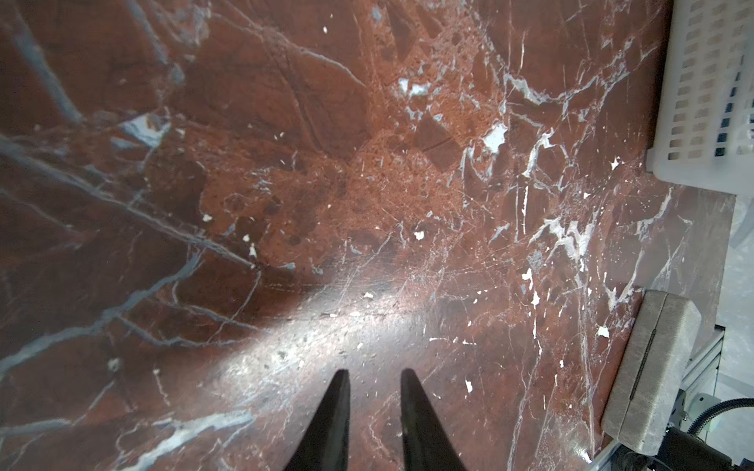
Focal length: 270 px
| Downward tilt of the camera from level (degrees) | 61 deg |
